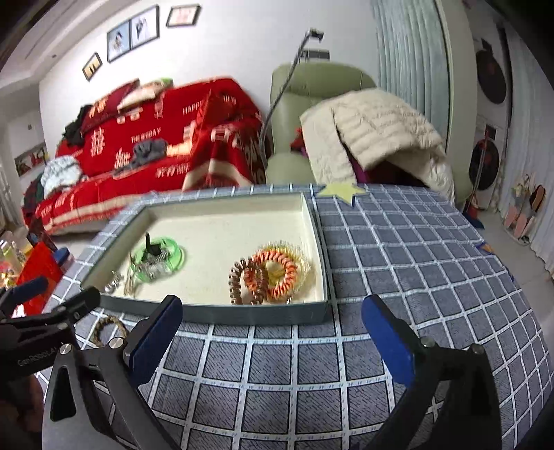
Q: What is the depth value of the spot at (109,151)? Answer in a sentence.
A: Along the camera's viewing axis, the spot at (109,151) is 53.9 inches out.
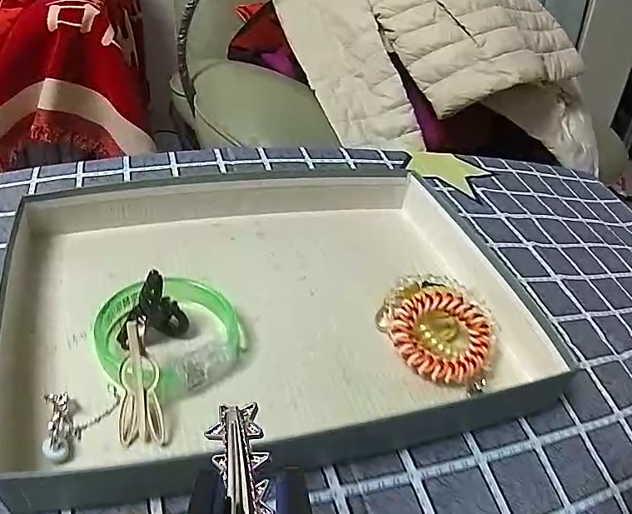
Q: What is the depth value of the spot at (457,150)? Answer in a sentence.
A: Along the camera's viewing axis, the spot at (457,150) is 29.4 inches out.
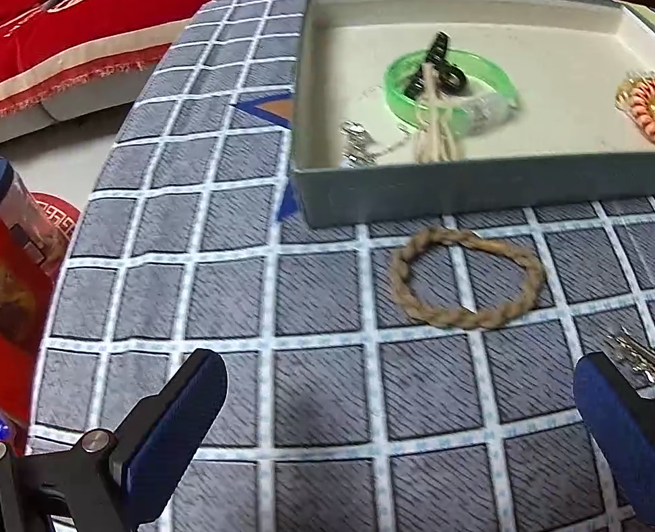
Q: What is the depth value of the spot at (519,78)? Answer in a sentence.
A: Along the camera's viewing axis, the spot at (519,78) is 9.2 inches out.
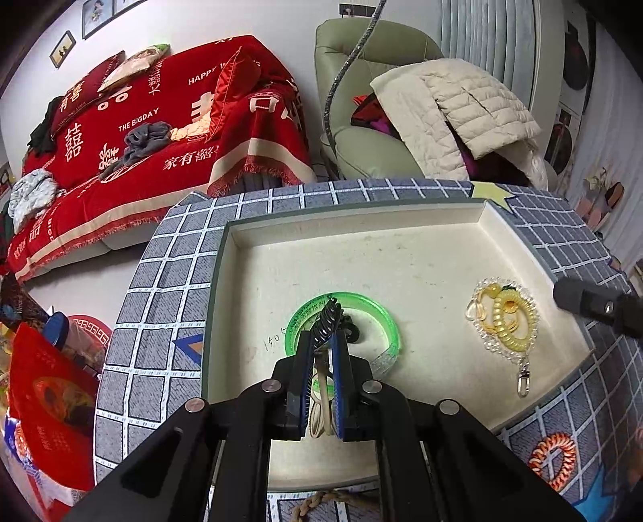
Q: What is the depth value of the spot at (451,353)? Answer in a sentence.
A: Along the camera's viewing axis, the spot at (451,353) is 6.2 inches out.
